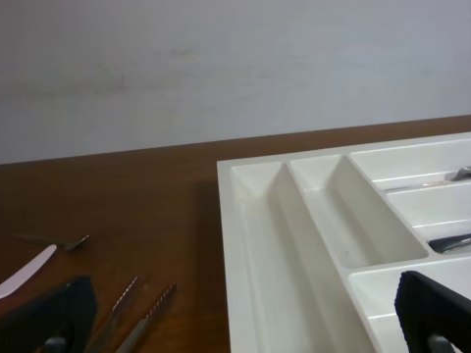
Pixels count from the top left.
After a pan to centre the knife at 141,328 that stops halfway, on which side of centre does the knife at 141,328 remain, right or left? Left
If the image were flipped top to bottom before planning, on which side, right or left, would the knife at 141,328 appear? Left
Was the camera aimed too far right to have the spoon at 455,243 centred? No
